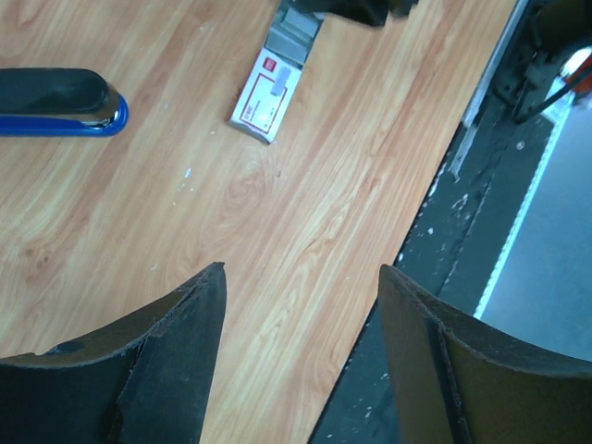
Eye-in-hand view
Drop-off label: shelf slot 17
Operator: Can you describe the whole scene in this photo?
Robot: The camera looks down at a light wood-grain tabletop, with two dark gripper fingers reaching in from the bottom. A black and blue stapler lies at the left, and a small white and grey box with red markings is near the top. Past the table's edge on the right there is a dark strip and a blue-grey surface.
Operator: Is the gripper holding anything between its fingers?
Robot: No, nothing
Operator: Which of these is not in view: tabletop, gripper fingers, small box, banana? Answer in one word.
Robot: Banana
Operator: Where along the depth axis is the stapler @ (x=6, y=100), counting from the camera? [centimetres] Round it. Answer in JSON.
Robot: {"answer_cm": 23}
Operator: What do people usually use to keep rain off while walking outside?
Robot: An umbrella
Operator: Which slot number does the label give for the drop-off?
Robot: Slot 17
